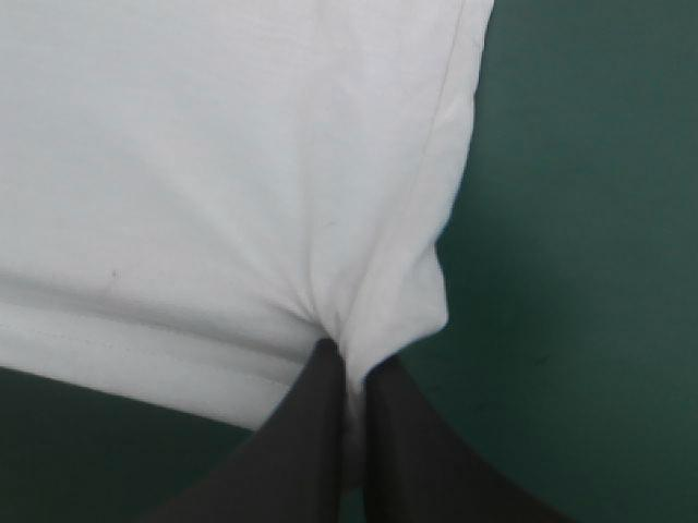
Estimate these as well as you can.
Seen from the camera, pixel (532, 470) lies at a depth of 8.4 in.
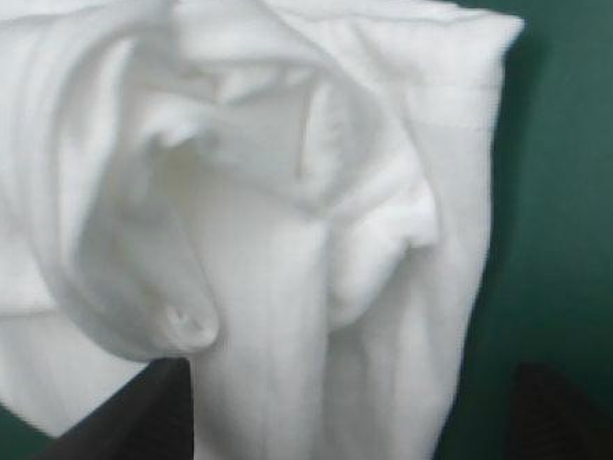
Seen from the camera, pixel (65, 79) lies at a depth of 4.3 in.
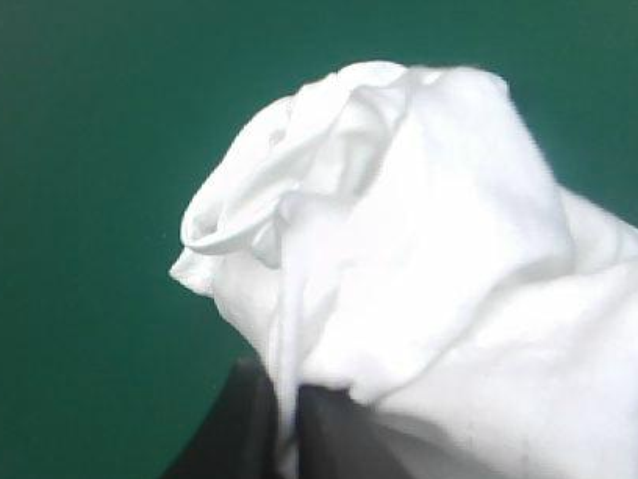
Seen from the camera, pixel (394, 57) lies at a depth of 12.9 in.
